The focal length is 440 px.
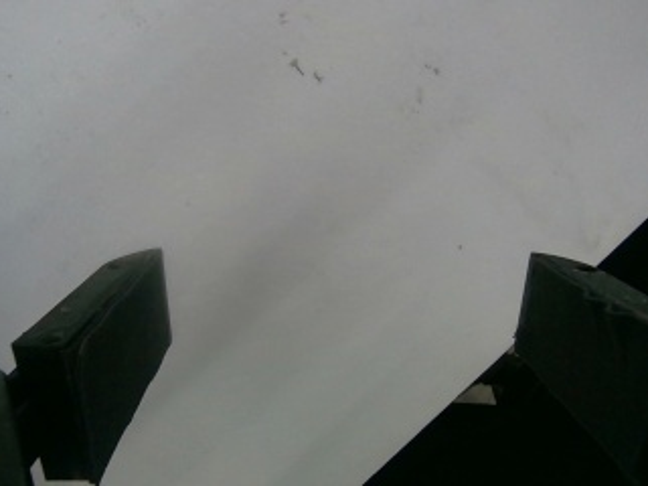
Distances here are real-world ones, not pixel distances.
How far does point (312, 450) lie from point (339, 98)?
0.159 meters

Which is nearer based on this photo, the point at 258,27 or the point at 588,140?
the point at 258,27

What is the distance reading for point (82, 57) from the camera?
17.1cm

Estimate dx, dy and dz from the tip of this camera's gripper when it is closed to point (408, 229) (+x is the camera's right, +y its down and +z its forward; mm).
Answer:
(34, -13, 86)

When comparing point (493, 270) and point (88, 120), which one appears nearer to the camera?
point (88, 120)

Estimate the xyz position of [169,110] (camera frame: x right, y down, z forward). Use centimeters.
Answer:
(-6.4, -5.5, 17.8)

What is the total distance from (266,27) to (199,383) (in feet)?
0.512

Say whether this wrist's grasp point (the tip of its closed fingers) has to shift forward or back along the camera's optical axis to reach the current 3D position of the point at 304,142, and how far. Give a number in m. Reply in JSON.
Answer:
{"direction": "forward", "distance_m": 0.075}

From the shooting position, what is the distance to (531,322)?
0.303 ft

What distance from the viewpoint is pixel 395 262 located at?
7.86 inches

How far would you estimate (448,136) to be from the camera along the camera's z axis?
19.8 centimetres

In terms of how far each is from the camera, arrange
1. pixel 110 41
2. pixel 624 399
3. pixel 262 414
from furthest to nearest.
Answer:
1. pixel 262 414
2. pixel 110 41
3. pixel 624 399

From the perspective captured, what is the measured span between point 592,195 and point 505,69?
0.072 meters

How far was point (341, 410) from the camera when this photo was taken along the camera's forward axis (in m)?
0.203

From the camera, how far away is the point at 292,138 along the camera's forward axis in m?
0.187

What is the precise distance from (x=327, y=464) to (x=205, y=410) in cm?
6.3

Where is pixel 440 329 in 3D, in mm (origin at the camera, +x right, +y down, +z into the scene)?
(53, 40, 206)

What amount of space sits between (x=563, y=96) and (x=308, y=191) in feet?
0.408

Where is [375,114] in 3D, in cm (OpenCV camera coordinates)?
(2.2, -5.6, 19.2)

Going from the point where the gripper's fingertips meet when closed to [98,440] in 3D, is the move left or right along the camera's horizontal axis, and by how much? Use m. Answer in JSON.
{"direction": "left", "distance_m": 0.039}

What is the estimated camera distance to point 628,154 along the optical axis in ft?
0.698

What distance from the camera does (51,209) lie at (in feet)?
0.572

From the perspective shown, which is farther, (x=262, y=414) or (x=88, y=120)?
(x=262, y=414)

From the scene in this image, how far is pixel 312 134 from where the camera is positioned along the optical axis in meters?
0.188

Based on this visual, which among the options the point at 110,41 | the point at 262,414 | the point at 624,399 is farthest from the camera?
the point at 262,414

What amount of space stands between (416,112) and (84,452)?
0.576 ft

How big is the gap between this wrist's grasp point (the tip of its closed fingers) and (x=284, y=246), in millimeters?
81
